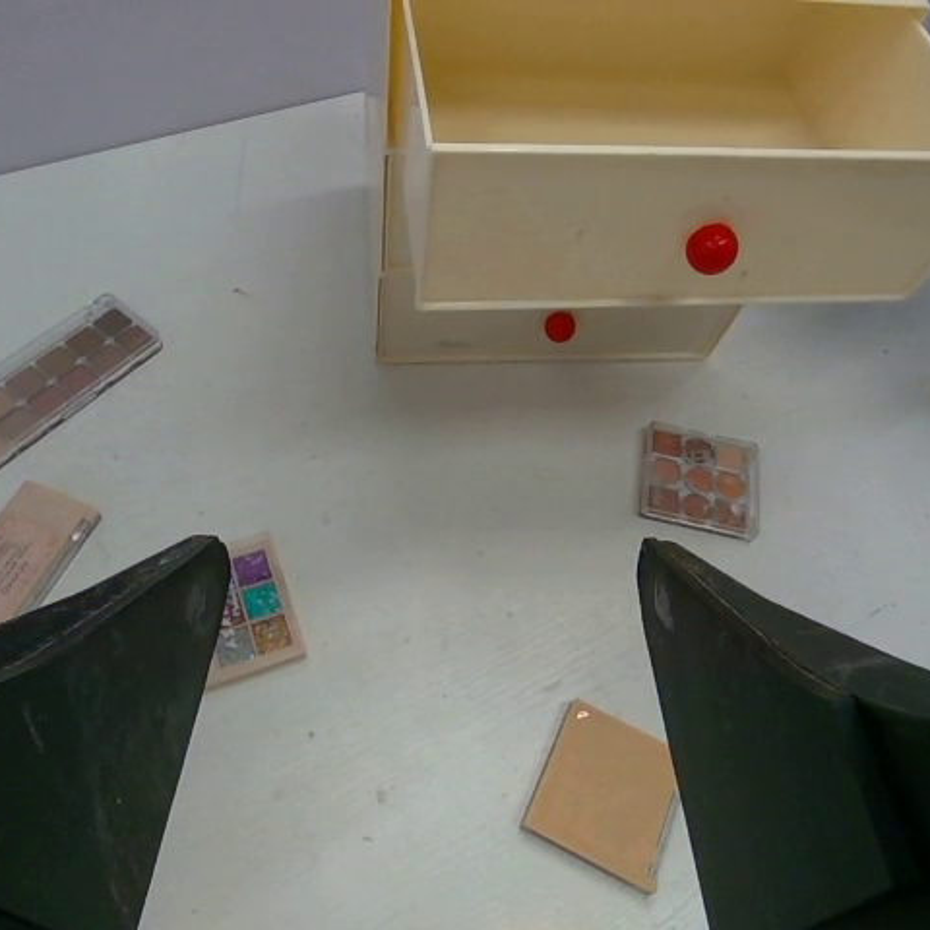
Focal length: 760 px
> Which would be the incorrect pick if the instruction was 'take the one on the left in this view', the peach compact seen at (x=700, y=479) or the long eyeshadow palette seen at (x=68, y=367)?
the peach compact
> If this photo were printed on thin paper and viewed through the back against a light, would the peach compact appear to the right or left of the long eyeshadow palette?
left
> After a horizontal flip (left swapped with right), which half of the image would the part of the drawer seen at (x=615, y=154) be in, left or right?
left
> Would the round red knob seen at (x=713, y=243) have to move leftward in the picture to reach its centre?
yes
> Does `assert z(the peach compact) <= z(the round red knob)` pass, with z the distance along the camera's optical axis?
no
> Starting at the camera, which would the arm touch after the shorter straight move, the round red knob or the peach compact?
the round red knob
